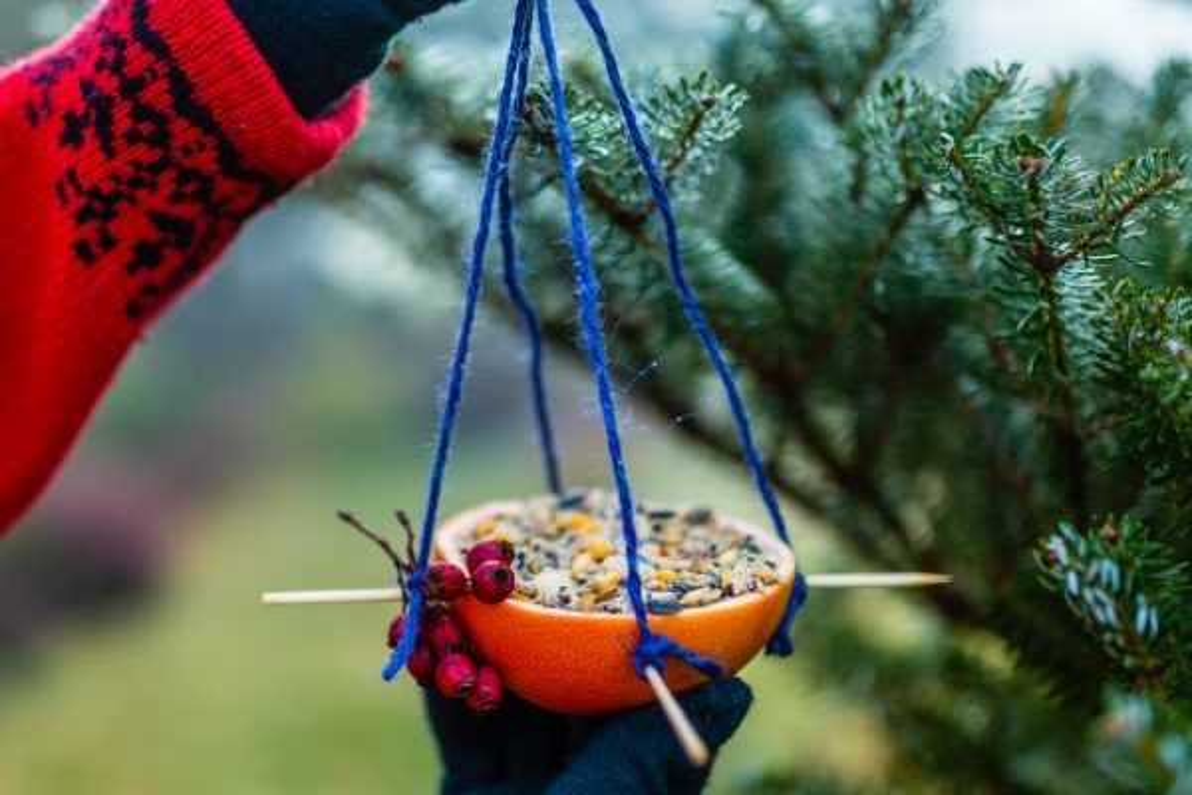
How long is the bird seed mix in actual size (centimeters)?
8cm

width of the red berry cluster (centimeters)?
3cm

Please report the distance between the lens and the bird seed mix. (Unit: centimeters)
48cm

Does the orange half measure less than 4cm from side to side? Answer yes or no.
No

Roughly how long would you say the wooden skewer near (398,597) is (centimeters)?
18cm

